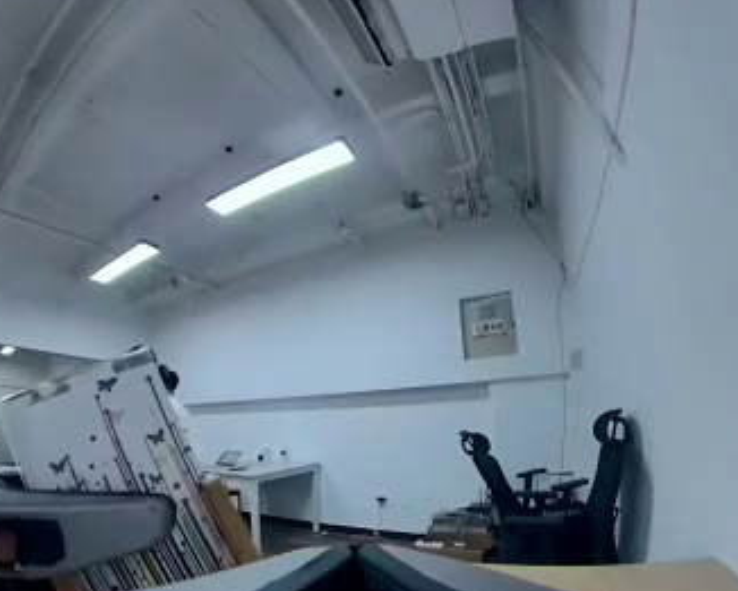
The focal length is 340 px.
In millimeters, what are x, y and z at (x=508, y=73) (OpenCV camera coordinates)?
(829, -1373, 1925)

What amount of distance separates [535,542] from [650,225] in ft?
4.27

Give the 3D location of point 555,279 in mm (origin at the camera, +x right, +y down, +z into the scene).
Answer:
(1522, -176, 2669)

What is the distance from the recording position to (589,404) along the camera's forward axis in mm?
2032

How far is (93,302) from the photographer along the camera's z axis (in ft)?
13.14

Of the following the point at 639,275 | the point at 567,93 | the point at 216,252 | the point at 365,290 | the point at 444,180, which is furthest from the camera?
the point at 216,252

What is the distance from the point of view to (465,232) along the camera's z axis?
3129 millimetres

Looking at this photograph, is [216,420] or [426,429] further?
[216,420]

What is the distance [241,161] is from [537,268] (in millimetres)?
2611

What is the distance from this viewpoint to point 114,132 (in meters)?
2.30

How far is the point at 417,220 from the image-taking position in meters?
3.32

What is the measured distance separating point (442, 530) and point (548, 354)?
1.63 meters

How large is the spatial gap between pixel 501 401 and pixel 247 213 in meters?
2.93

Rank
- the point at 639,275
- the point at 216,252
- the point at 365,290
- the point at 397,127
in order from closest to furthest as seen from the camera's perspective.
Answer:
1. the point at 639,275
2. the point at 397,127
3. the point at 365,290
4. the point at 216,252

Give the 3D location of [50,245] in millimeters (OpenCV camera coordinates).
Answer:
(-3905, -835, 3395)

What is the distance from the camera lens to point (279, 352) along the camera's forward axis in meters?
3.62

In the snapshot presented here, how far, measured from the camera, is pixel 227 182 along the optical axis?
116.17 inches

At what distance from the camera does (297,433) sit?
330.9cm

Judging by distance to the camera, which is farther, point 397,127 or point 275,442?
point 275,442

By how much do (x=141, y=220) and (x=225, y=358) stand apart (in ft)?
6.03

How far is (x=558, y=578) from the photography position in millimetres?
559

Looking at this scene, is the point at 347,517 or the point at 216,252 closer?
the point at 347,517

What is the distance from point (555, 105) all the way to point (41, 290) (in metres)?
5.51
